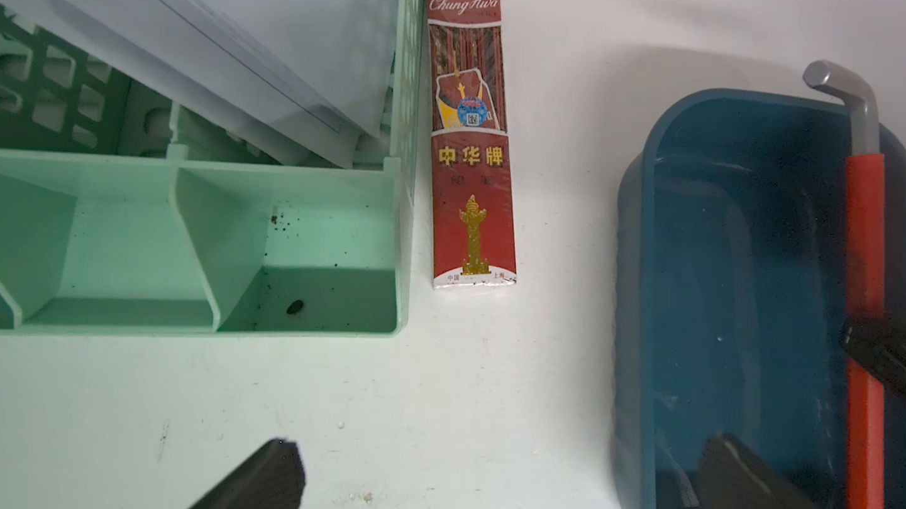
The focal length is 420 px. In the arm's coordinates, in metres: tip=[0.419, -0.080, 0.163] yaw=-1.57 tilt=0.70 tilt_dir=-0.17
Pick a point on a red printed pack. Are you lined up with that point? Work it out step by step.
Red printed pack: pixel (470, 150)
Going straight down, the gripper lands at: (463, 370)
Offset right in the image ≈ 0.001 m
Offset up in the image ≈ 0.120 m
Image right, in the arm's axes = (cos(yaw), sin(yaw)) = (cos(-1.57), sin(-1.57)) = (0.001, -1.000)
Image up, in the arm's axes = (-sin(yaw), cos(yaw)) = (1.000, 0.001)
Move = offset right * image right + offset up * image up = 0.001 * (0.001, -1.000) + 0.120 * (1.000, 0.001) = (0.120, -0.001) m
New position = tip + move = (0.419, -0.080) + (0.120, -0.001) = (0.539, -0.081) m
Distance to move = sqrt(0.120^2 + (-0.001)^2) = 0.120 m
Lined up (within 0.02 m)? 0.120 >= 0.02, so no
